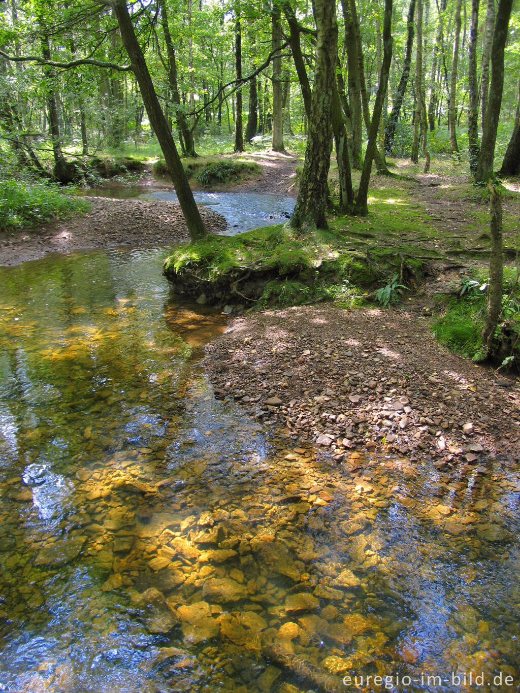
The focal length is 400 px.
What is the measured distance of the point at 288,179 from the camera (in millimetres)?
19109

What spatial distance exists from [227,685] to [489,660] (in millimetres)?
1469

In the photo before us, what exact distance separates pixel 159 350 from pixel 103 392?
1225 millimetres

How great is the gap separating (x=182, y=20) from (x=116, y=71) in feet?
85.8

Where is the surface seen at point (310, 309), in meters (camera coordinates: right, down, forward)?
(0.81, -0.59, 6.49)

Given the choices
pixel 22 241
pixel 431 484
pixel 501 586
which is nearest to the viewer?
pixel 501 586

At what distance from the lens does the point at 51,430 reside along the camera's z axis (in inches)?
173

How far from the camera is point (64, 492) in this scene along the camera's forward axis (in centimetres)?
354

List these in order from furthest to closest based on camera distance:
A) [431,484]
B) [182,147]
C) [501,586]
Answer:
1. [182,147]
2. [431,484]
3. [501,586]

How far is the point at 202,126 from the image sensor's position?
104 ft

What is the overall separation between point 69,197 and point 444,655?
1509 centimetres

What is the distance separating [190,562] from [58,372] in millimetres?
3702

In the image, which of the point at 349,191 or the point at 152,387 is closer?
the point at 152,387

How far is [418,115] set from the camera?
1778 cm

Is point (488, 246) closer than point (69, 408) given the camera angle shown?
No

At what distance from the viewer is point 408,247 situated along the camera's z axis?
717 cm

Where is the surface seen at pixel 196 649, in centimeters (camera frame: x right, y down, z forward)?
(-38, 181, 240)

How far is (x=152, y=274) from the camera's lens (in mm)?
9711

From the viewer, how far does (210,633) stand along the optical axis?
2.48m

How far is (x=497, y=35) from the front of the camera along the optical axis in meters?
9.71

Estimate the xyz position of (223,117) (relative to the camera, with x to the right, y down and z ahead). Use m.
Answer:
(-4.97, -31.40, 54.94)

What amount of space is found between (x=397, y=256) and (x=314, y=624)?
5604 mm

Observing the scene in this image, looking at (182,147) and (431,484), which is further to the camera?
(182,147)
